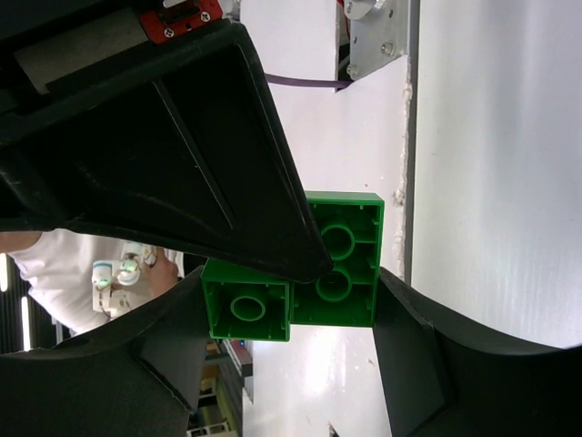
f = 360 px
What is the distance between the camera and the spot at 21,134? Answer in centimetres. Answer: Maybe 8 cm.
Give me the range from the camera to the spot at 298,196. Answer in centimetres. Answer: Maybe 11 cm.
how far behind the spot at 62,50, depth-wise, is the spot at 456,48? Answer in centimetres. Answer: That's about 18 cm.
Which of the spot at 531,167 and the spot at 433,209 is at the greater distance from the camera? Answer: the spot at 433,209
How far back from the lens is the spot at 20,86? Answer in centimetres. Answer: The camera is 8 cm from the spot at 20,86.
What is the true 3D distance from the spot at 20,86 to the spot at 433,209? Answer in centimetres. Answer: Around 26 cm, point to point.
